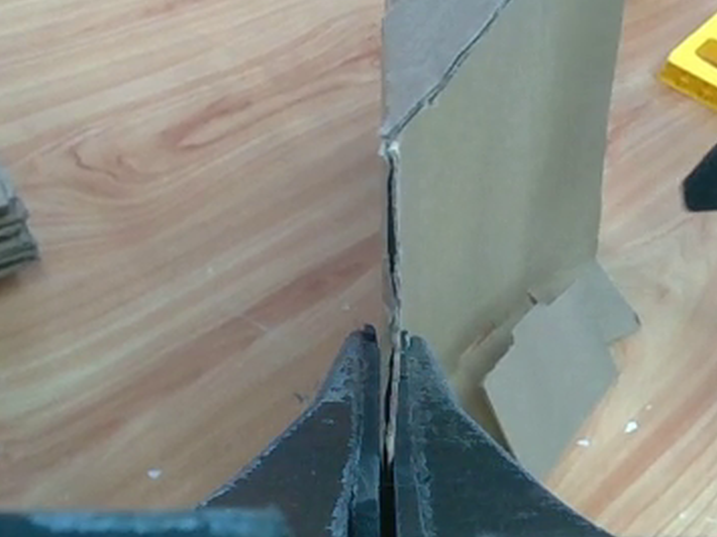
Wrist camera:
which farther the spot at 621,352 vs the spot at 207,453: the spot at 621,352
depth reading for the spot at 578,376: 14 inches
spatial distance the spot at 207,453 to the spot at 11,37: 9 inches
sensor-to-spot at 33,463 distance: 11 inches
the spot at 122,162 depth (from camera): 15 inches
